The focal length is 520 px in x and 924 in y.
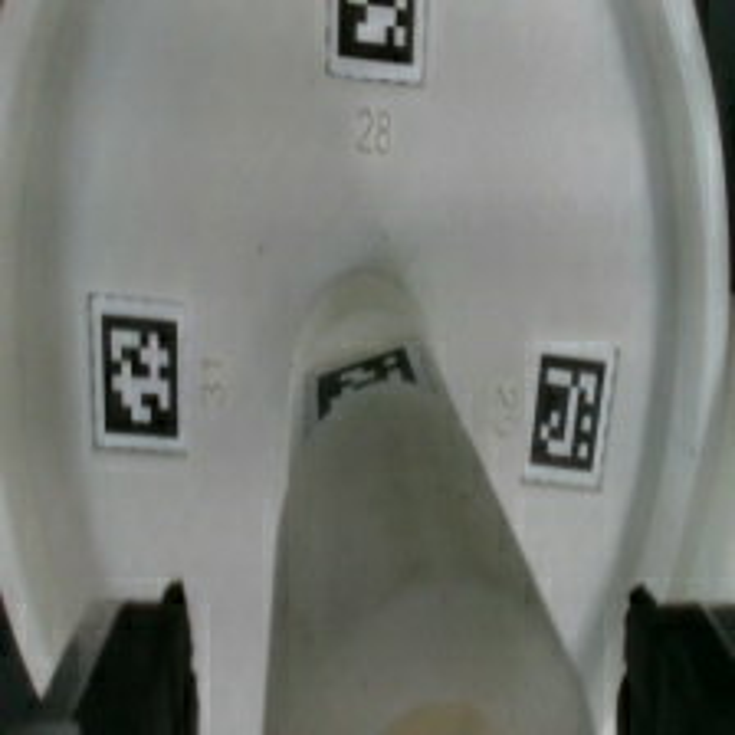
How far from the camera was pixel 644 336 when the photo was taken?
0.515ft

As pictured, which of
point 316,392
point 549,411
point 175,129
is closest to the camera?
point 316,392

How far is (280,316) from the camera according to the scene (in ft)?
0.489

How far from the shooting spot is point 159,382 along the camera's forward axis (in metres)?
0.149

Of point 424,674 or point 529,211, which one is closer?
point 424,674

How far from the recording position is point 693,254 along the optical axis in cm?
14.8

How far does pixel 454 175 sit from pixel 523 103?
0.86 inches

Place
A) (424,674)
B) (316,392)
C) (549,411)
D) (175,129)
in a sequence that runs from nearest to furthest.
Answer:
(424,674)
(316,392)
(175,129)
(549,411)

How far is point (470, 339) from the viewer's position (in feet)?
0.507

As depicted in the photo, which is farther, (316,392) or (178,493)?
(178,493)

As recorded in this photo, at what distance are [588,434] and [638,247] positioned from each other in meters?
0.035

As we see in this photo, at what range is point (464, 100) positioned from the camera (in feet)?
0.470

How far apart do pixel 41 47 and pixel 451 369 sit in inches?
4.64

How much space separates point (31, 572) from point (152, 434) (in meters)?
0.038

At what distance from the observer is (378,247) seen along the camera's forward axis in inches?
5.83

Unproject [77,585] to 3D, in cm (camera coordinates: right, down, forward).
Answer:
(-8.7, 3.7, 15.4)

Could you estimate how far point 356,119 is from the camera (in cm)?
14.2

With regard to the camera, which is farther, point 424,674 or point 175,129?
point 175,129

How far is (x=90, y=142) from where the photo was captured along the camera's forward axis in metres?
0.136

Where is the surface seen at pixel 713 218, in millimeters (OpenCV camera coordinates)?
(94, -22, 143)

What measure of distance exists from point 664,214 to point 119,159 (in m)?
0.152

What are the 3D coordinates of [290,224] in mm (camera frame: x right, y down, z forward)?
(-23, -22, 145)

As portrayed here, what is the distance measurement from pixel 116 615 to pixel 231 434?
7.9 centimetres
